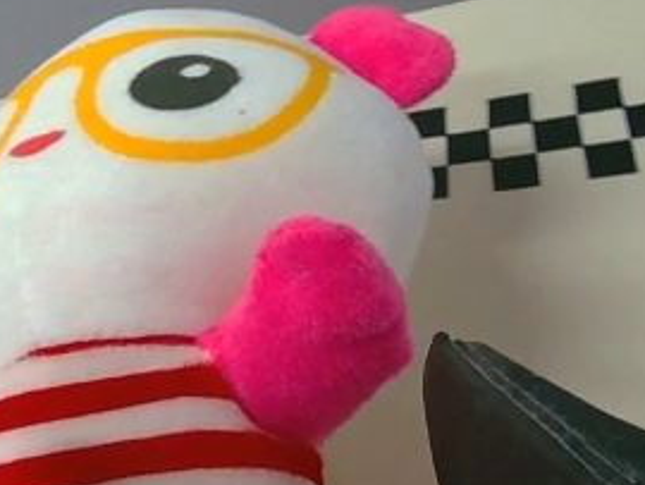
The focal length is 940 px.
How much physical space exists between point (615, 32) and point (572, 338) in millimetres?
110

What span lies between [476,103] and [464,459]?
17.4 cm

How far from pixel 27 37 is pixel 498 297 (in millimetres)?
314

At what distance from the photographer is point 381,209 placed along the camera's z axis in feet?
0.602

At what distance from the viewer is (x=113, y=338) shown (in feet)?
0.543

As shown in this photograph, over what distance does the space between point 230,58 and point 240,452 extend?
0.084m

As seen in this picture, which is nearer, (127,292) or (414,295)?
(127,292)

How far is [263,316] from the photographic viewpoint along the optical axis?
159 millimetres

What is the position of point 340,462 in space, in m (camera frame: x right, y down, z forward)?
(0.004, 0.051, 0.224)

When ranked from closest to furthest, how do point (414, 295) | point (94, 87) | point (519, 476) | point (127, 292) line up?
point (519, 476) → point (127, 292) → point (94, 87) → point (414, 295)

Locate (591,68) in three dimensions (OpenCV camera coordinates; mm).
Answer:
(77, -51, 284)

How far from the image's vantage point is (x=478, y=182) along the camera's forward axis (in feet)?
0.881

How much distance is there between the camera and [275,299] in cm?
15.9

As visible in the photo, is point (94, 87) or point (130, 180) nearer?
point (130, 180)

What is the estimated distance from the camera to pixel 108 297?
0.548ft

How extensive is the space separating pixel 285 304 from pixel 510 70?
0.162m

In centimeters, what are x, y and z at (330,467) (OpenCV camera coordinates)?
(0.1, 5.3, 22.5)

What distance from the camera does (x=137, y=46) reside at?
0.202m

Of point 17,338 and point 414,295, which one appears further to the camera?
point 414,295

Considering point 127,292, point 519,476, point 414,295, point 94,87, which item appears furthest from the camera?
point 414,295

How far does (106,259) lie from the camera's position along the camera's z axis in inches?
6.61

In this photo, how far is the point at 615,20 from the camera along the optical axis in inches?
11.60

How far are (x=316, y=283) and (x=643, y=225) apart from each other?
4.69 inches
